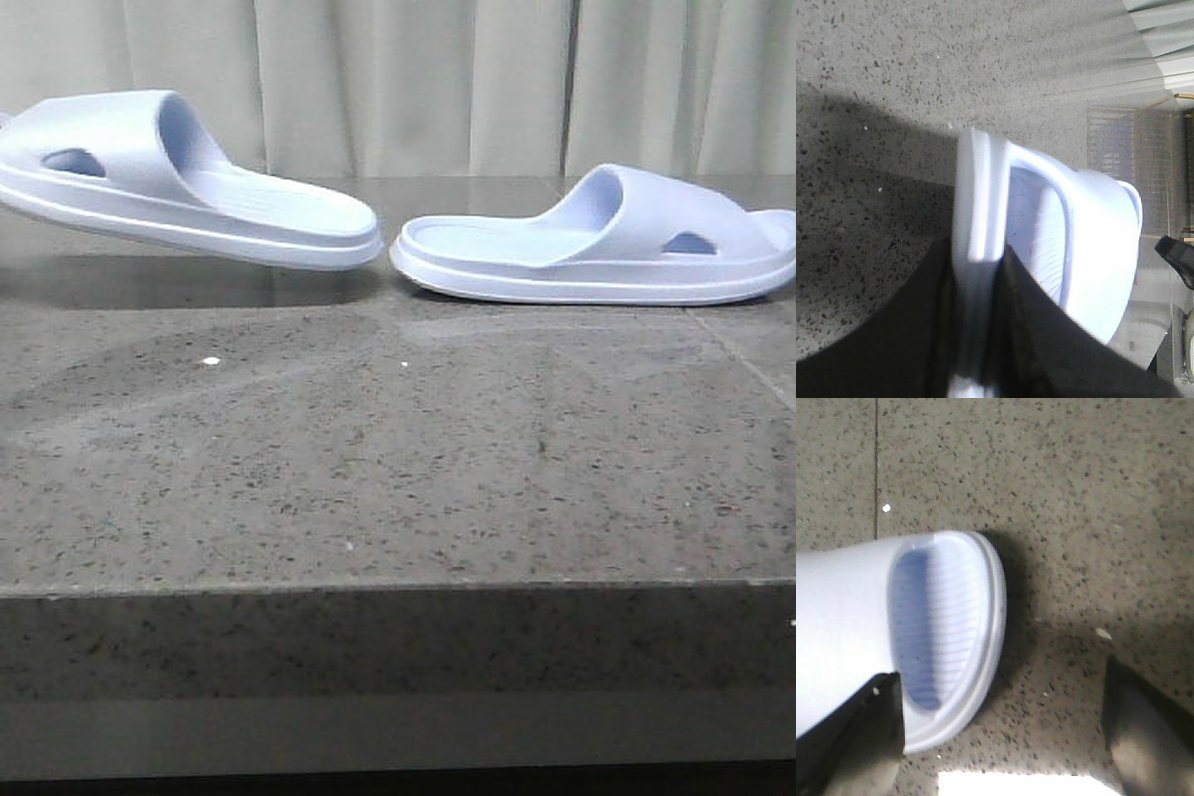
How far is pixel (1029, 56) from where the picture was taken?

The range from the camera to pixel (1029, 56) is 35.2 centimeters.

So how far is pixel (1044, 49) from pixel (831, 203)?

The real-world distance between pixel (1044, 49) and pixel (831, 203) is approximately 28.2 centimeters.

Find the distance between pixel (1012, 63) and pixel (1029, 56).

Pixel (1012, 63) and pixel (1029, 56) sit about 3.8 centimeters from each other.

Need depth of pixel (1086, 279) from the camera.

The camera sees pixel (1086, 279) at a depth of 18.6 centimeters.

At what distance from the camera does pixel (1012, 63) appear?

The camera is separated from pixel (1012, 63) by 32.2 centimeters.

How far apart, point to point, are pixel (828, 306) and pixel (971, 199)?

Measured in 3D, the distance from pixel (828, 306) to pixel (971, 199) is 9.6 centimeters.

Which has the larger distance to the camera, pixel (831, 203) or pixel (1044, 49)?

Ranking pixel (831, 203) and pixel (1044, 49) by depth, the farther comes out as pixel (1044, 49).

